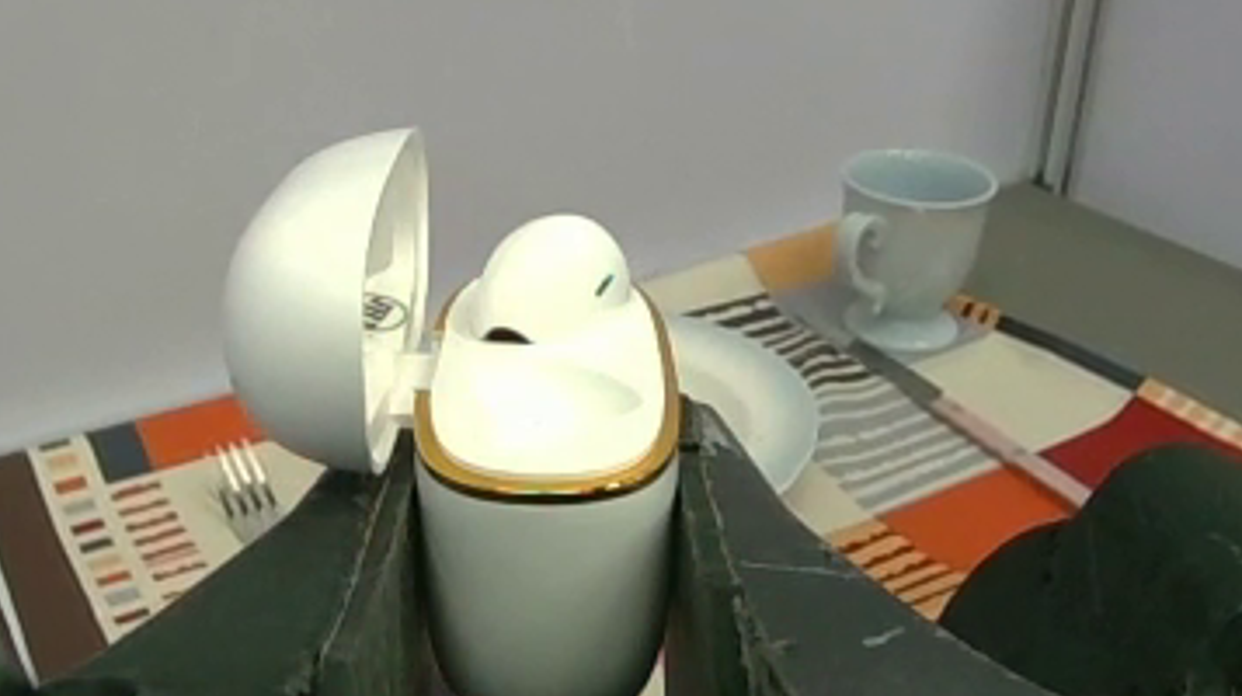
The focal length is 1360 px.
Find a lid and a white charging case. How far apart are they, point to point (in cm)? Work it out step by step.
Lid: pixel (328, 280), depth ≈ 10.4 cm
White charging case: pixel (544, 436), depth ≈ 10.9 cm
Offset across the image ≈ 2.1 cm
Depth offset = 10.9 - 10.4 = 0.5 cm
Straight-line distance = sqrt(offset across the image^2 + depth offset^2) = sqrt(2.1^2 + 0.5^2) = 2.2 cm
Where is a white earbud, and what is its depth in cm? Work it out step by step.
Position in the image: (551, 276)
Opposite edges: (481, 280), (627, 280)
Apparent span = 627 - 481 = 146 px
True span ≈ 1.4 cm
Depth = focal length * true span / apparent span = 1360 * 1.4 / 146 = 13.0 cm
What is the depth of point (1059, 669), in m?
0.189
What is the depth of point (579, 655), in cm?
11.0
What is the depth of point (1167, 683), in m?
0.171
